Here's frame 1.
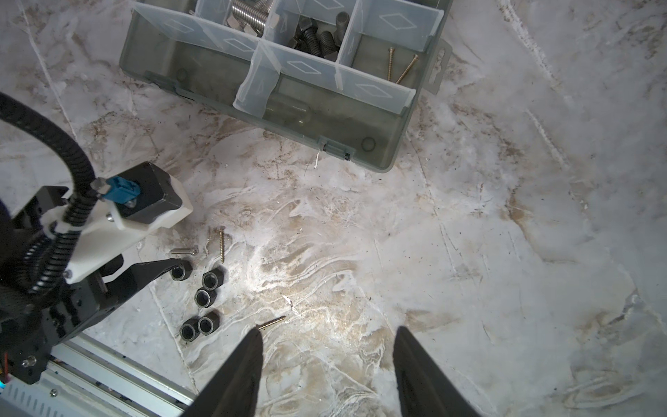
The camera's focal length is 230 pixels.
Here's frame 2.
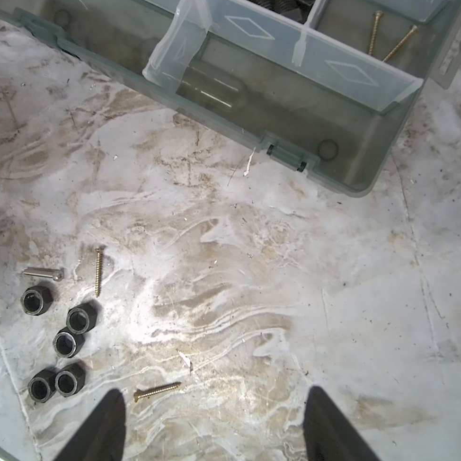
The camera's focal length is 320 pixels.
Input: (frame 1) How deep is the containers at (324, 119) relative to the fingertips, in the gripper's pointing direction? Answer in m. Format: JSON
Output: {"estimate_m": 0.215}
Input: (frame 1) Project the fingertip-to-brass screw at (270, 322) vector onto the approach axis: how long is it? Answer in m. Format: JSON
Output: {"estimate_m": 0.127}
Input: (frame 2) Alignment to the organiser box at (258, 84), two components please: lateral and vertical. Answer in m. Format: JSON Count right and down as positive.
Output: {"right_m": 0.037, "down_m": -0.067}
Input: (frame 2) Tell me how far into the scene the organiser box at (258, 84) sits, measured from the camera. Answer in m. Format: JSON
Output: {"estimate_m": 0.245}
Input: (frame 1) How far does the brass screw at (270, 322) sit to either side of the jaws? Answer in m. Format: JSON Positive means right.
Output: {"right_m": -0.065}
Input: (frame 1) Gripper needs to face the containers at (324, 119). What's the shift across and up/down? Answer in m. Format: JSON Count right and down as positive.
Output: {"right_m": -0.001, "down_m": -0.052}
